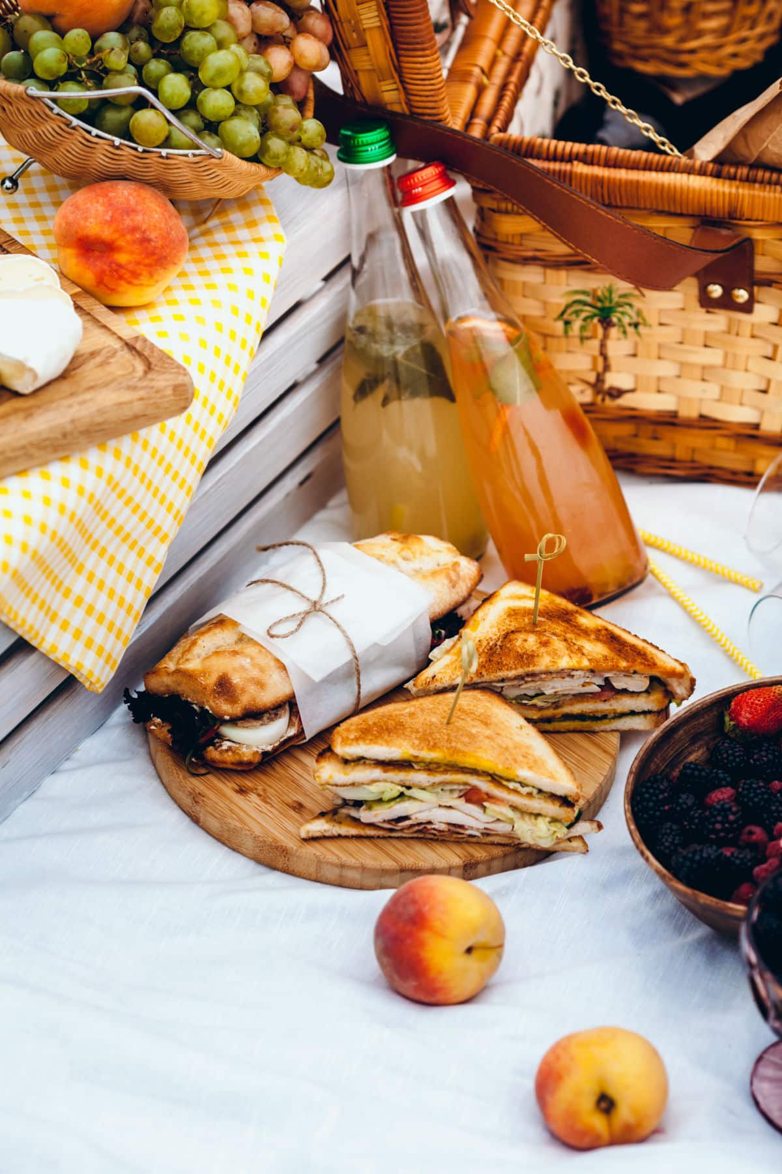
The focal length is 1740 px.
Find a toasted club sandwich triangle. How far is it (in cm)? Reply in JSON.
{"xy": [448, 776], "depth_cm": 81.7}
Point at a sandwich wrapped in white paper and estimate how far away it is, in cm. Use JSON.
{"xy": [302, 646], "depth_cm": 87.1}
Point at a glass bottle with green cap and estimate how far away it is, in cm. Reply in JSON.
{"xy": [397, 374], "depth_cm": 97.1}
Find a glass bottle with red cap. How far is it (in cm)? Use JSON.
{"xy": [522, 421], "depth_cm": 94.2}
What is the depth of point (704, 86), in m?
1.169
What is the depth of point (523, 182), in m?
0.963
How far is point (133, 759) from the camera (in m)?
0.903
